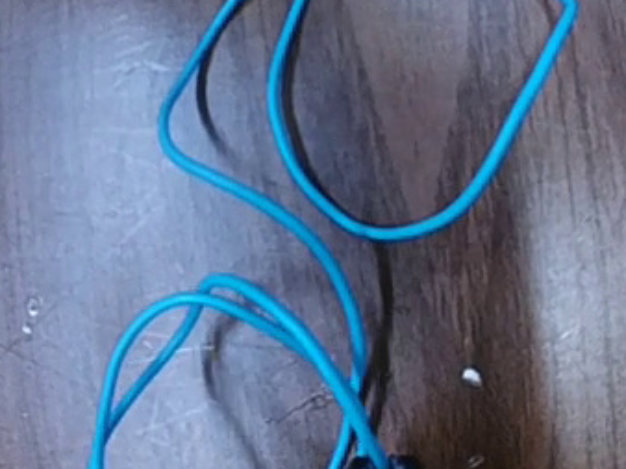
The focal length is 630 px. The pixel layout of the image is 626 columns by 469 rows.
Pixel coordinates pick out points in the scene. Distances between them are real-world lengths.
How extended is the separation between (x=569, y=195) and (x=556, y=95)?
18 mm

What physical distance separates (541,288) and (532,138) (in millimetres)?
26

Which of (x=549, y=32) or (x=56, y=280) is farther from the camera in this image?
(x=56, y=280)

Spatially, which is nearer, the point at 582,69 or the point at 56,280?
the point at 582,69

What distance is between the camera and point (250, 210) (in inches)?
4.55

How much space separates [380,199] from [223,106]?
35mm

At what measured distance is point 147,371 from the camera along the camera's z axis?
118mm

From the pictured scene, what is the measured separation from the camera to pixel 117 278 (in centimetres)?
12.2

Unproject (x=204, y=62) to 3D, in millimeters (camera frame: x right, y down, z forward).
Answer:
(-22, -33, 119)

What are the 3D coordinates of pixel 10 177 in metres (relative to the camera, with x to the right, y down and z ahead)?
(-0.068, -0.011, 0.129)

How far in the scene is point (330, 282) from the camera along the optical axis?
0.366 feet

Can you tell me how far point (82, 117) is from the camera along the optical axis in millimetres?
125

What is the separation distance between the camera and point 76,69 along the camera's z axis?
0.413 feet

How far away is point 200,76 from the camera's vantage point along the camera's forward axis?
11.9 cm

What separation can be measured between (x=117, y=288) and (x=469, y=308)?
0.222 ft

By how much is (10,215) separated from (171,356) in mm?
49

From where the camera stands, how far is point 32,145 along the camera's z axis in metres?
0.128

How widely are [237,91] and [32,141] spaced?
50 millimetres

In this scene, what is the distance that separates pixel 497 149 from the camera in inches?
4.14

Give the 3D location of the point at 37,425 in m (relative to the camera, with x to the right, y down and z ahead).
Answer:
(-0.061, 0.043, 0.126)
